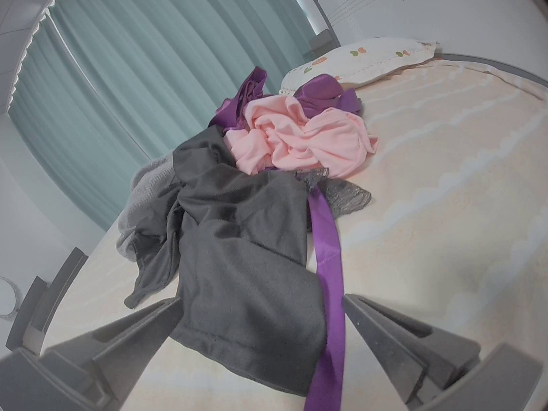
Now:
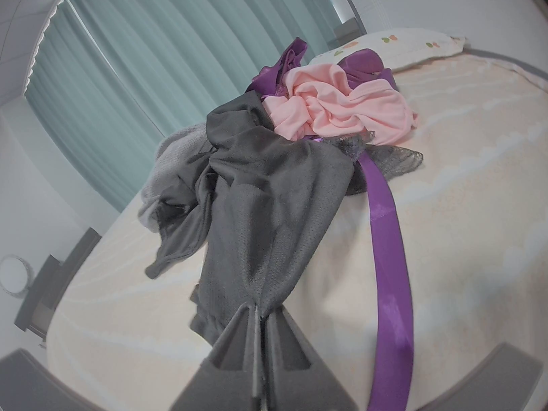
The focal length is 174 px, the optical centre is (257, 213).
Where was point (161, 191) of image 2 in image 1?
[137, 222]
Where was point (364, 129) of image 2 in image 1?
[319, 162]
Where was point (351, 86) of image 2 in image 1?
[308, 116]
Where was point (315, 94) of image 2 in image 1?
[273, 127]
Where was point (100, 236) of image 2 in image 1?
[86, 256]
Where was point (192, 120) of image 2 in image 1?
[172, 137]
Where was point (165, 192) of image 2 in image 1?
[141, 223]
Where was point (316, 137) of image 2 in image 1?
[276, 169]
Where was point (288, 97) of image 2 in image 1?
[248, 130]
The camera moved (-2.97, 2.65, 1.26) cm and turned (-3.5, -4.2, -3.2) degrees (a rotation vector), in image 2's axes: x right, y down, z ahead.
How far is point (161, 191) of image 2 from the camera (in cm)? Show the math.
In image 1: (137, 222)
Lens distortion: too large to triangulate
Depth by eye ≈ 28.9 cm
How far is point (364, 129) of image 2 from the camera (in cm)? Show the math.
In image 1: (319, 162)
Lens distortion: too large to triangulate
Depth by eye ≈ 15.0 cm
